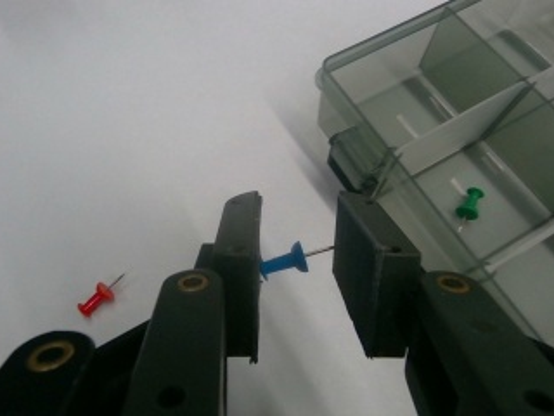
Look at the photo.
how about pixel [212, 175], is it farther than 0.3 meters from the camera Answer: No
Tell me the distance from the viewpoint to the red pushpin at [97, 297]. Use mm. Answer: 155 millimeters
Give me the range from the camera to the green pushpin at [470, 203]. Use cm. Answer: 16.7 centimeters
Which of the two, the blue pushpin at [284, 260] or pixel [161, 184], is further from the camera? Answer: Pixel [161, 184]
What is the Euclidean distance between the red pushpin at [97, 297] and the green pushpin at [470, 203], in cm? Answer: 16.5 centimeters
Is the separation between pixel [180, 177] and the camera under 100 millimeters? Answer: No
